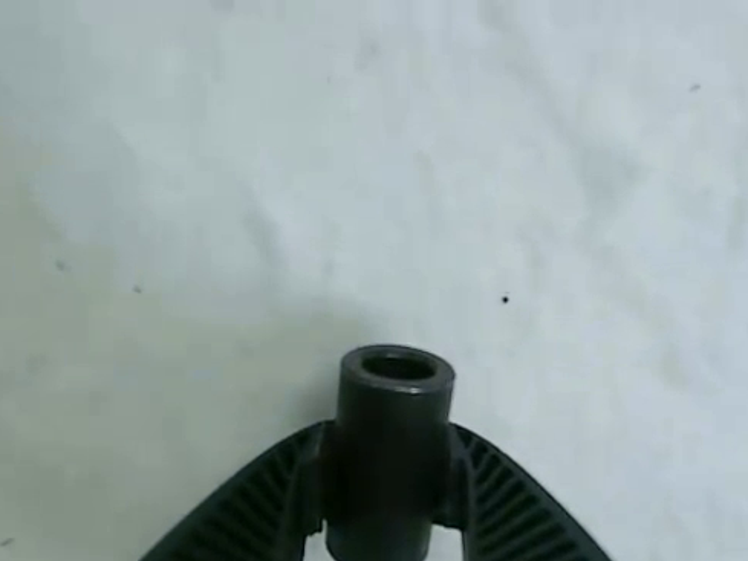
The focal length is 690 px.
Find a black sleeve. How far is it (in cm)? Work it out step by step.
Location: (395, 398)
Edges: (323, 456), (450, 466)
Apparent size = √((450 − 323)² + (466 − 456)²) = 127 px
Real size ≈ 2.2 cm
Depth = focal length × real size / apparent size = 690 × 2.2 / 127 = 12.0 cm
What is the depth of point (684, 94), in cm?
12.2
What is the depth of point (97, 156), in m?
0.122
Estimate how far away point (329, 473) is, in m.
0.121
